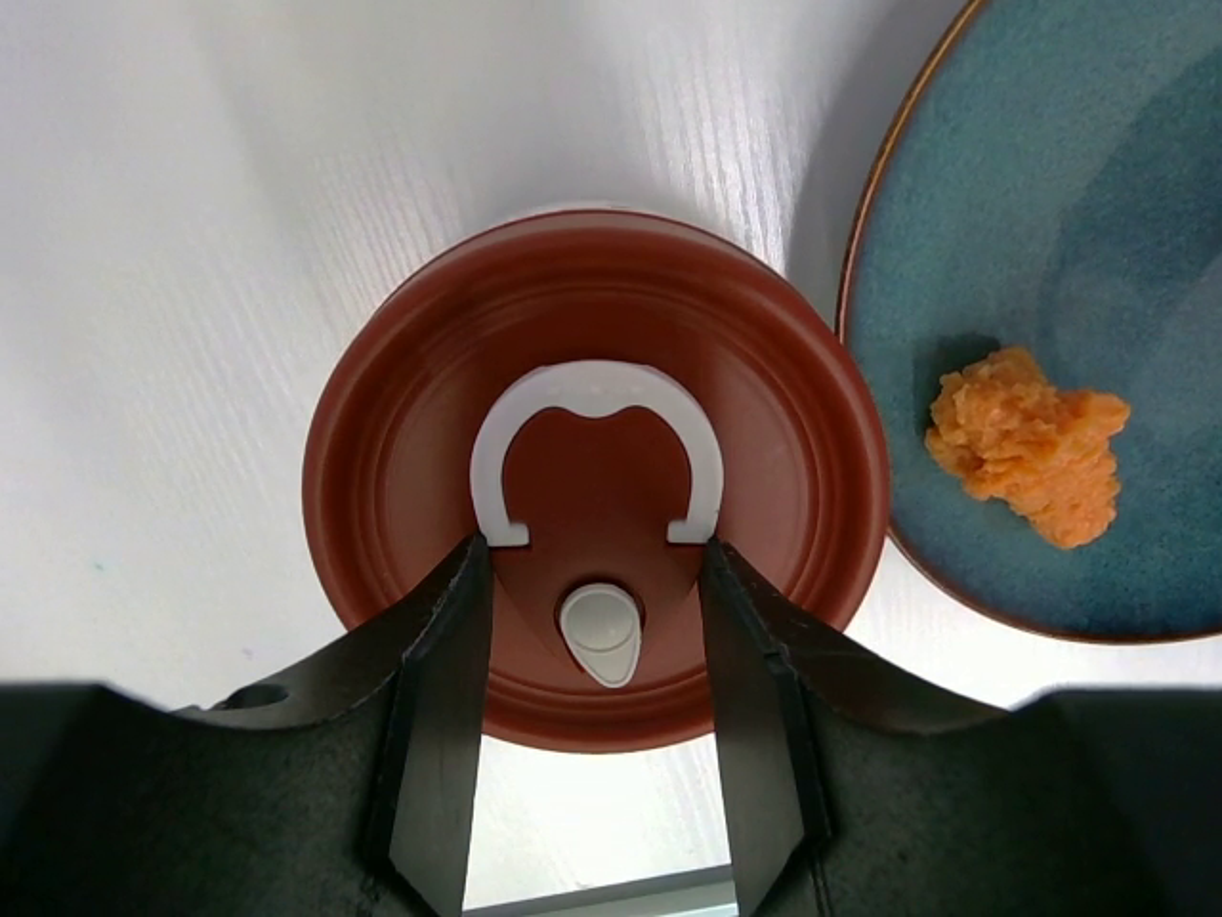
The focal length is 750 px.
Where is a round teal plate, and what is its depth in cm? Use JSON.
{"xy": [1041, 214], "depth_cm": 18.9}
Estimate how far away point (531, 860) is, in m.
0.306
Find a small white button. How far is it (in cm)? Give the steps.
Pixel: (600, 616)
Endpoints: (562, 635), (640, 635)
Apparent size = 640 − 562 = 78 px
Physical size ≈ 1.6 cm
Distance from the camera = focal length × physical size / apparent size = 750 × 1.6 / 78 = 15.4 cm
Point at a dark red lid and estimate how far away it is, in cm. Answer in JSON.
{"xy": [579, 285], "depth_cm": 13.0}
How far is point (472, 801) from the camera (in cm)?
11.5
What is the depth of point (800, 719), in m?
0.075
